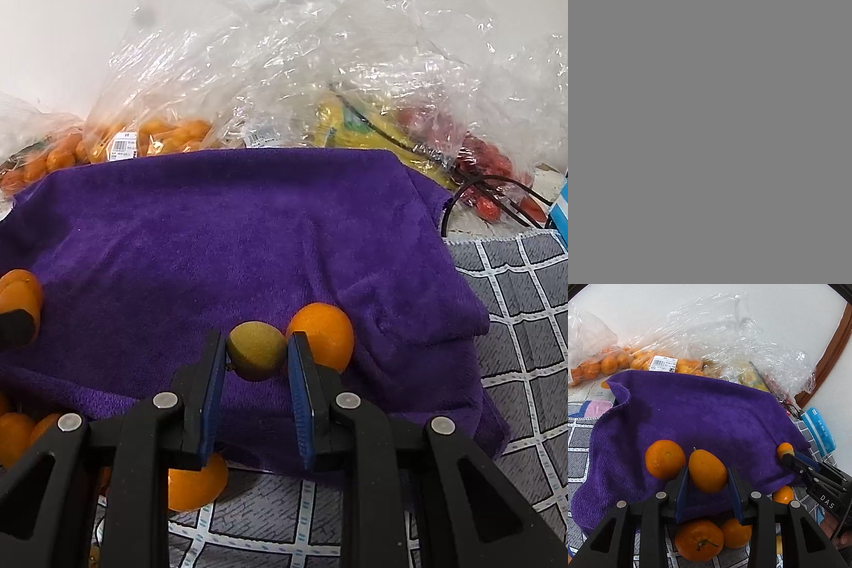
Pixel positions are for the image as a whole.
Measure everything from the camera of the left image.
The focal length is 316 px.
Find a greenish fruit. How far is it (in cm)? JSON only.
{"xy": [256, 351], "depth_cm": 11.4}
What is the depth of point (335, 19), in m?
0.209
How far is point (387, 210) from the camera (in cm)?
20.3
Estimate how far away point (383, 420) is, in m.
0.068
